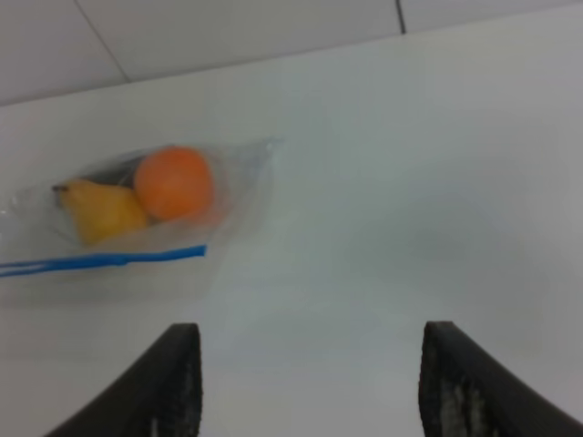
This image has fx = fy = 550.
From the camera's point of view, which is nearer: point [558, 167] or point [118, 293]? -> point [558, 167]
What's the straight distance from the bag near [127, 214] over to point [558, 167] (m)? Just the number. -> 0.374
Under 0.2 m from the camera, point [219, 327]? Write 1 for yes and 0 for no. -> 0
Estimate how far from the lens the bag near [127, 214] is. Report lengths in m. Just the number. -> 0.514
How much distance separates the camera from point [418, 330] (m)? Just the number. -> 0.394
Compute the norm of the vector from point [118, 293] to point [219, 327]. Report lengths in m. Just the number. -> 0.121
